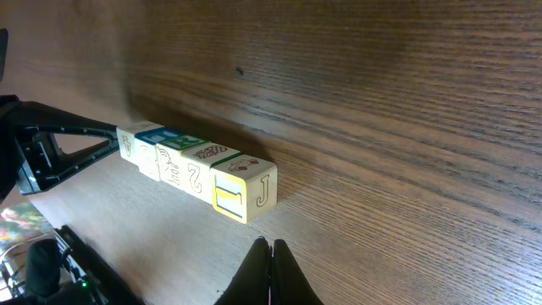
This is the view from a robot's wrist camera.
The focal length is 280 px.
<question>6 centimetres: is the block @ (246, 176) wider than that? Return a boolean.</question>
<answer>false</answer>
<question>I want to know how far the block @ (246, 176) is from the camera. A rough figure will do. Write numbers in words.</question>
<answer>sixteen centimetres</answer>
